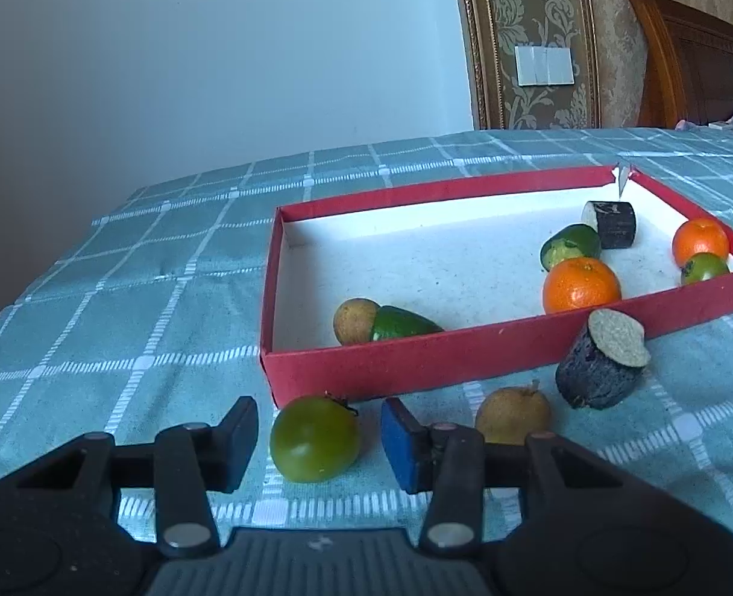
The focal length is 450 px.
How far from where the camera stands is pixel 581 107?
93.9 centimetres

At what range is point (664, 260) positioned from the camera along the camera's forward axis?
275 mm

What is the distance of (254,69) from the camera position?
0.746 metres

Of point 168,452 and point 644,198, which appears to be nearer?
point 168,452

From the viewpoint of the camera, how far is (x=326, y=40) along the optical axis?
763 mm

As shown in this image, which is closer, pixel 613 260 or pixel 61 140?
pixel 613 260

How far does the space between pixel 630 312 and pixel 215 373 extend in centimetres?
21.5

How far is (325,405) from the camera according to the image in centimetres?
16.1

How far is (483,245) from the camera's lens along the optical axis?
31.5 cm

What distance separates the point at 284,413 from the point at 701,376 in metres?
0.203

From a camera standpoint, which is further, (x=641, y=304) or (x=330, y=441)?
(x=641, y=304)

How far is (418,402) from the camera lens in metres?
0.197

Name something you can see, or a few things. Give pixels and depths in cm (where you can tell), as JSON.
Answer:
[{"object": "red tray", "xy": [454, 353], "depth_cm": 18.7}, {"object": "brown fruit", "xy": [355, 323], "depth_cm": 21.5}, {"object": "wooden headboard", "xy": [707, 72]}, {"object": "dark cut cylinder", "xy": [603, 360], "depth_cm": 16.4}, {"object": "teal checked cloth", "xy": [92, 326], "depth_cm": 28.4}, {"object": "green tomato", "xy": [313, 438], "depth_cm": 15.3}]

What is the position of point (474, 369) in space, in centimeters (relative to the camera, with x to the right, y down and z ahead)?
(4.9, 3.2, 19.6)

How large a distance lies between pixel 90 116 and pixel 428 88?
0.681m

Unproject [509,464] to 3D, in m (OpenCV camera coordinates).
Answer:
(0.032, 0.036, 0.091)

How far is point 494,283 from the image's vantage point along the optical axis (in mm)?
271

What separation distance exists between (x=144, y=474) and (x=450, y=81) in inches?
37.81
